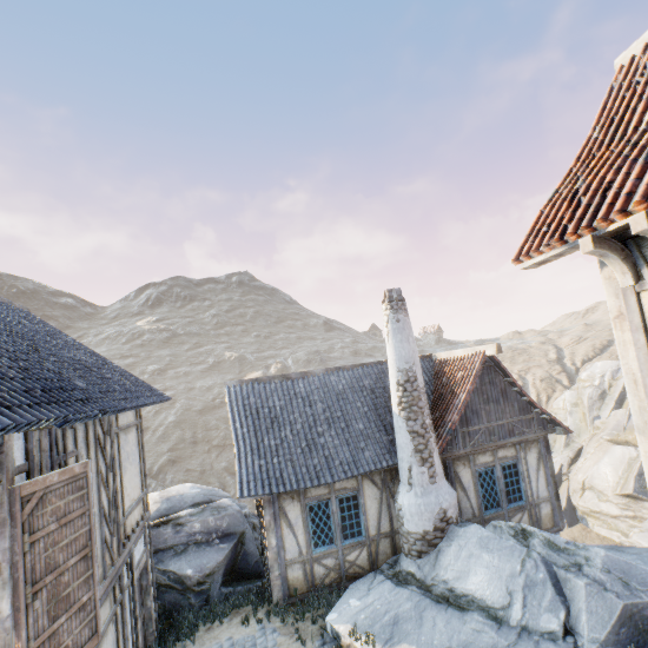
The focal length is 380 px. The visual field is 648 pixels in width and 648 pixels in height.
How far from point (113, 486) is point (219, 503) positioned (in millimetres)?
5353

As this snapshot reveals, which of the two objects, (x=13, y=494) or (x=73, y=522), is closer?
(x=13, y=494)

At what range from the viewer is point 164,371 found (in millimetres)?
63572

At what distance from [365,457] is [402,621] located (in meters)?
3.88

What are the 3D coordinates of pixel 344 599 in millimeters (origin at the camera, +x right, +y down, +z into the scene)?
(544, 6983, 9412)

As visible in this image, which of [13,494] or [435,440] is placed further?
[435,440]

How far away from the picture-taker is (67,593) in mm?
4334

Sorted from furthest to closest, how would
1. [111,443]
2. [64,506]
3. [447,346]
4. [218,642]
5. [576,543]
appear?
[447,346] > [218,642] > [576,543] > [111,443] > [64,506]

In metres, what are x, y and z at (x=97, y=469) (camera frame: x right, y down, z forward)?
(-3.84, 2.49, 6.53)

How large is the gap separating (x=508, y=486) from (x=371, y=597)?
5347 mm

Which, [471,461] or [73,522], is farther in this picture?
[471,461]

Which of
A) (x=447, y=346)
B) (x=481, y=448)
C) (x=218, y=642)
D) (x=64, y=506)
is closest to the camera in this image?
(x=64, y=506)

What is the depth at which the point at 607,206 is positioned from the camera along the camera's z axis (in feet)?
11.7

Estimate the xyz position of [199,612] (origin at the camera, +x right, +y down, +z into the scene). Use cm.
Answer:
(-326, 762, 995)

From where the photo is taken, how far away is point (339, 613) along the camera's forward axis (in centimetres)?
888

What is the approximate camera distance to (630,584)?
688 cm

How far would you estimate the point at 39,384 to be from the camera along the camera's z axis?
444cm

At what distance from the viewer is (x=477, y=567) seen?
8.44 metres

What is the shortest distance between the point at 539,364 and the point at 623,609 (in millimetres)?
51315

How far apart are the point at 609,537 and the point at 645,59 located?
32.1 meters

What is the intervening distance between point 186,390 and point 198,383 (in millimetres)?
3016

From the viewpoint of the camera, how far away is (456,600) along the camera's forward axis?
27.2ft

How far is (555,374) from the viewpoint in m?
46.9
